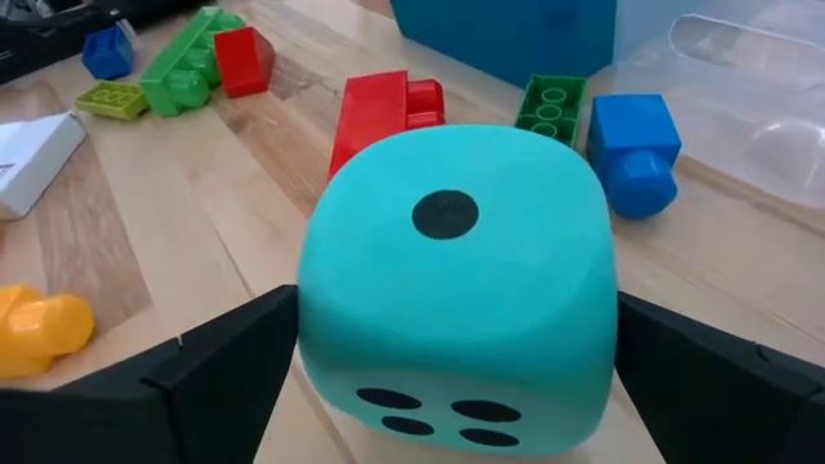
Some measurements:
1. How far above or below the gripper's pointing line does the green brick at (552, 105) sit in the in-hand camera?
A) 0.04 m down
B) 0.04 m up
B
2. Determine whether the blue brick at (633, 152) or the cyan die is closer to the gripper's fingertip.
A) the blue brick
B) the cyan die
B
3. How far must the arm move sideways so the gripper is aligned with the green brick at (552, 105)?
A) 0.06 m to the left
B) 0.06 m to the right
B
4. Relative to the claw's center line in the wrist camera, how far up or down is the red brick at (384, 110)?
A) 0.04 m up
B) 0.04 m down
A
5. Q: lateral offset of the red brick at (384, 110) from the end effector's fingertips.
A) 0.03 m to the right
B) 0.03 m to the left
B
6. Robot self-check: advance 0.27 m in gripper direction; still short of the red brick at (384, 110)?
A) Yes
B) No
B
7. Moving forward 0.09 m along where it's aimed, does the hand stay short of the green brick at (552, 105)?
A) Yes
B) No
A
